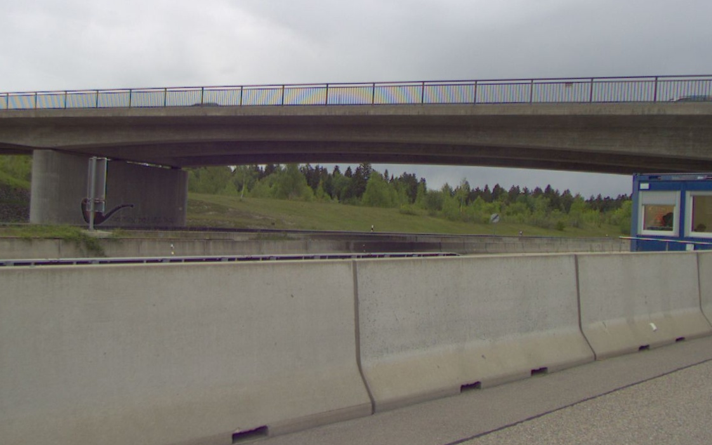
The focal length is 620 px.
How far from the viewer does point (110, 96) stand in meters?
36.8

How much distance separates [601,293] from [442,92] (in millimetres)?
24855

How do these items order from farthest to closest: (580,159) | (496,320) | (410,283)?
(580,159)
(496,320)
(410,283)

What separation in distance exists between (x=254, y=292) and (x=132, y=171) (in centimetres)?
4430

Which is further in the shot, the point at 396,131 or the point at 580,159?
the point at 580,159

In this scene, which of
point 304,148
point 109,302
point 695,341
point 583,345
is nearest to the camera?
point 109,302

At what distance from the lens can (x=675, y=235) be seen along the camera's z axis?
737 inches

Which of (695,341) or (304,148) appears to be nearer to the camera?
(695,341)

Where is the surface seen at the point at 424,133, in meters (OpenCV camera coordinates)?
(3.49, -4.51, 33.87)

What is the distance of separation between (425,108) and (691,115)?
1127 centimetres

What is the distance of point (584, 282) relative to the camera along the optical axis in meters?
7.67

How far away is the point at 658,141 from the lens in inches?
1234

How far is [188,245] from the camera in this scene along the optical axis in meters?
26.7

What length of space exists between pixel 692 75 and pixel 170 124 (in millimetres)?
27174

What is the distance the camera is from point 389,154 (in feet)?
145

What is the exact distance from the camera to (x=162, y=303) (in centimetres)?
391

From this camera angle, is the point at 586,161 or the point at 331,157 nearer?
the point at 586,161

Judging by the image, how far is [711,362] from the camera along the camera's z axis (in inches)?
301

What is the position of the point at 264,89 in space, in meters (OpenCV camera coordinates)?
(-5.08, -7.08, 34.11)

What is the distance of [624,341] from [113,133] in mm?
36880

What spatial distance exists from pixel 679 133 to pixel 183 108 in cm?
2509

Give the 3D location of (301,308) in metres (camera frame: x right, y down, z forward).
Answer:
(-0.42, 0.63, 4.73)

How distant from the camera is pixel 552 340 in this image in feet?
23.1
